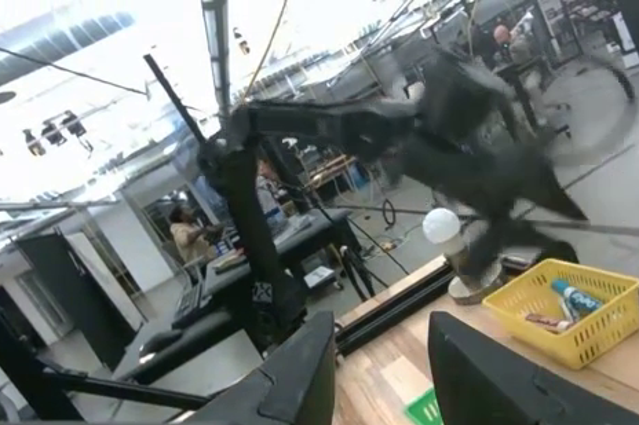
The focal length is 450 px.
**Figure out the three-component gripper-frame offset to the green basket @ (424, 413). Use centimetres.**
7.6 cm right, 26.4 cm down and 27.5 cm forward to reach the green basket.

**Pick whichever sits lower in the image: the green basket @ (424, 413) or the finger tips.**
The green basket @ (424, 413) is lower in the image.

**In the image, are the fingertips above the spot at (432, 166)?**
No.

